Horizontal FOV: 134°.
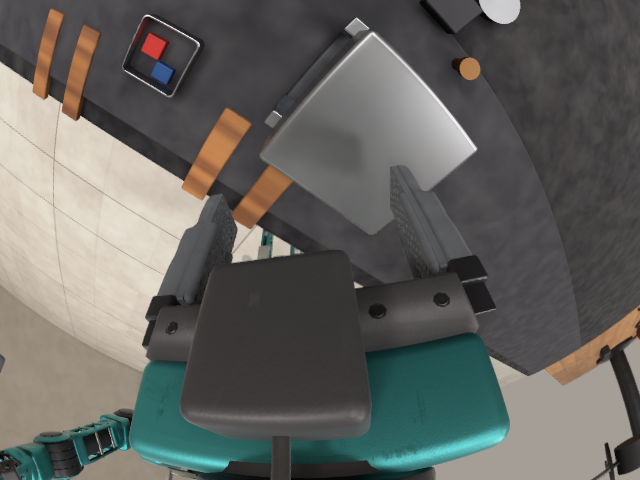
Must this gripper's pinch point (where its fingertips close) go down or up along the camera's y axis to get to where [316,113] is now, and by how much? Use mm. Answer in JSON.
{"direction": "up", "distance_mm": 52}

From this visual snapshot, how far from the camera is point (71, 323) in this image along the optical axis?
3.02m

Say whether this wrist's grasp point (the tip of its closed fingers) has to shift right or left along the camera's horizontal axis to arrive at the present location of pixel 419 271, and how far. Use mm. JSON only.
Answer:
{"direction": "right", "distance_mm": 51}

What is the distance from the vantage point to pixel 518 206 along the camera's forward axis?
38.2cm

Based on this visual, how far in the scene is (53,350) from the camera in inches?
118.82

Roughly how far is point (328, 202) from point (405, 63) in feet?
0.36

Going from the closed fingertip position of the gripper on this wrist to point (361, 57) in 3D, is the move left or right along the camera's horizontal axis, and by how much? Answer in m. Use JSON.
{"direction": "right", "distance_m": 0.030}

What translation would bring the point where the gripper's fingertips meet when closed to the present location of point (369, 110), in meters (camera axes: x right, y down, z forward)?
(0.036, -0.053, -0.007)

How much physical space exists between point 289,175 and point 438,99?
0.360 feet

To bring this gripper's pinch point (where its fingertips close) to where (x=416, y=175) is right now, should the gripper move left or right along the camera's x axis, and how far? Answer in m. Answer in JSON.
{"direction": "right", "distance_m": 0.074}

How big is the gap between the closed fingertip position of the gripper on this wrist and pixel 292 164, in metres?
0.04

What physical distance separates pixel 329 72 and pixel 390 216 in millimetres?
114

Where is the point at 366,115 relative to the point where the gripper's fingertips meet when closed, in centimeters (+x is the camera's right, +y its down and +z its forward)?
(3.5, -5.1, -0.4)

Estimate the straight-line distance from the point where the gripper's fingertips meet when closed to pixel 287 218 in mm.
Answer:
261

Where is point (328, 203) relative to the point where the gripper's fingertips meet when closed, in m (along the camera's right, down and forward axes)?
(0.013, -0.003, 0.042)

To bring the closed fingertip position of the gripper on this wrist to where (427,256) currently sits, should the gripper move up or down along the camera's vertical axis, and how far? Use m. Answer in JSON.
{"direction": "down", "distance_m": 0.030}

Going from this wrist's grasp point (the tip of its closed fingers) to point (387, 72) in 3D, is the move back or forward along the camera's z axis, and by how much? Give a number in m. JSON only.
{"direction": "back", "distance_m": 0.024}

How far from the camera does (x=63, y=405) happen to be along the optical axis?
2622mm

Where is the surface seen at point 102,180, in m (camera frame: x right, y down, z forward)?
(-1.386, -0.379, 1.337)

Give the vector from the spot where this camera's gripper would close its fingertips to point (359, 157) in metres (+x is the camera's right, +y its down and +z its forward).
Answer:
(0.032, -0.030, 0.015)
